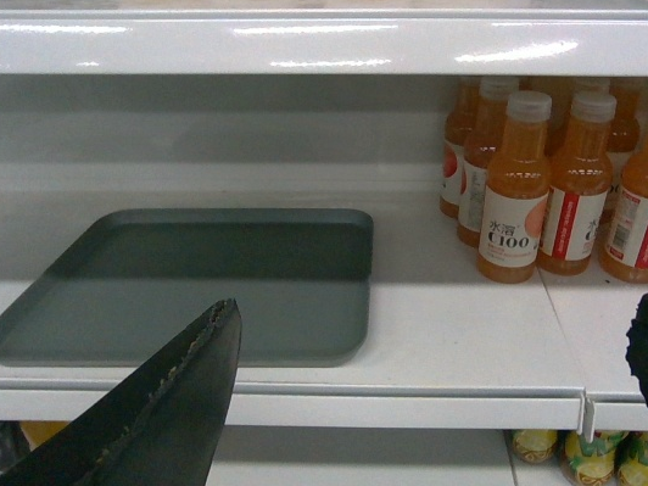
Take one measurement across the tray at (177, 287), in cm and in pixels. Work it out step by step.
Actual size ≈ 35.2 cm
Edge pixels: (29, 287), (368, 287)
Size in the image = 368 - 29 = 339 px
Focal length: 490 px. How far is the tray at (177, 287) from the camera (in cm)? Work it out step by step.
Depth = focal length · actual size / size in the image = 490 · 35.2 / 339 = 50.9 cm
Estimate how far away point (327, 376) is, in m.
0.411
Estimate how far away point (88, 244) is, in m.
0.582
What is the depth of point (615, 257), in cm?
52.0
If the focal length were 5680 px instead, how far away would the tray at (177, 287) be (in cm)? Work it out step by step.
Depth = focal length · actual size / size in the image = 5680 · 35.2 / 339 = 589.8 cm
